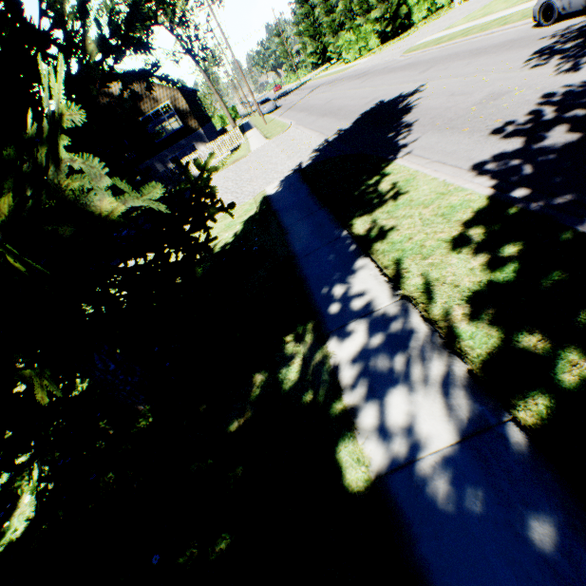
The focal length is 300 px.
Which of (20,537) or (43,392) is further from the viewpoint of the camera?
(20,537)

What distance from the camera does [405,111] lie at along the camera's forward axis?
10422 millimetres

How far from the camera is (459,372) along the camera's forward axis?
2773 mm

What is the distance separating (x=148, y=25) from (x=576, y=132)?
159ft

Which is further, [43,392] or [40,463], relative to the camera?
[40,463]

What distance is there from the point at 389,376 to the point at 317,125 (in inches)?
635

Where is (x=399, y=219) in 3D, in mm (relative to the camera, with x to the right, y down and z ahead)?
(1830, -1251, 5194)

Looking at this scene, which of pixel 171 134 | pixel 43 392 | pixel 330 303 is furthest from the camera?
pixel 171 134

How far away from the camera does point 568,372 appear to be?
2372mm

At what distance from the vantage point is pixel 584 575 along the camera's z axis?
164 centimetres

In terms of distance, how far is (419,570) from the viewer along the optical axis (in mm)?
1944

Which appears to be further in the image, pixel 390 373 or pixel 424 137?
pixel 424 137

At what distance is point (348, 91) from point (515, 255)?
854 inches

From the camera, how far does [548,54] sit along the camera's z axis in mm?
8239

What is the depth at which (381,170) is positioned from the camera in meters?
7.22

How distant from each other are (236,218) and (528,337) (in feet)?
29.1

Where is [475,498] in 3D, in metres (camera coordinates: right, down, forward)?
(1.25, 1.41, 2.08)

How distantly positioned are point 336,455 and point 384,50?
39.9 m

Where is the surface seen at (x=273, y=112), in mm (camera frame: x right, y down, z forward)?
(-2365, -21863, 36832)

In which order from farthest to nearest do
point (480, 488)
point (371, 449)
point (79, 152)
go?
point (79, 152)
point (371, 449)
point (480, 488)

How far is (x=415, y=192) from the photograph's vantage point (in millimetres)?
5660

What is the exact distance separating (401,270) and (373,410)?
2.08 meters

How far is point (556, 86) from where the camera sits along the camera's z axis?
21.4 ft
